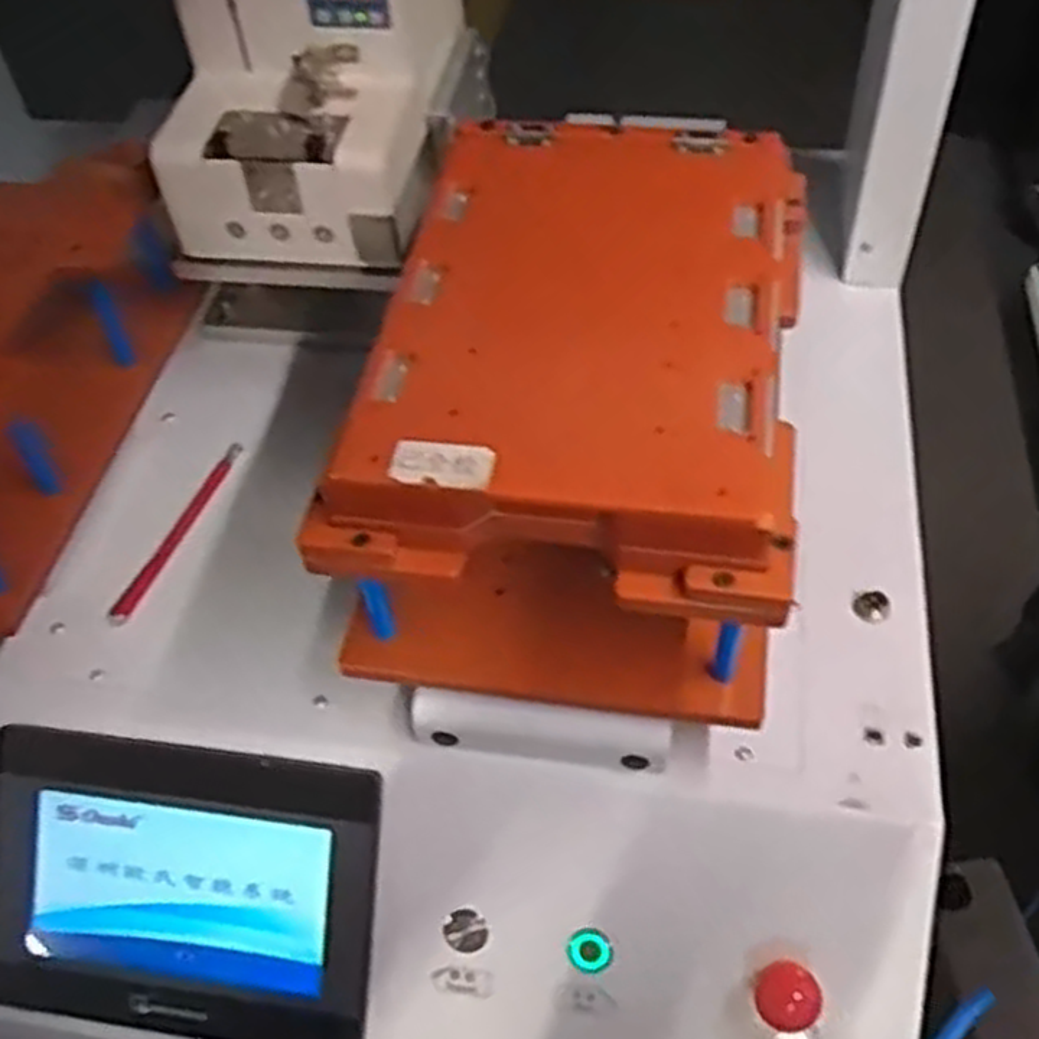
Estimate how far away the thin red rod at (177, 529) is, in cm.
61.8
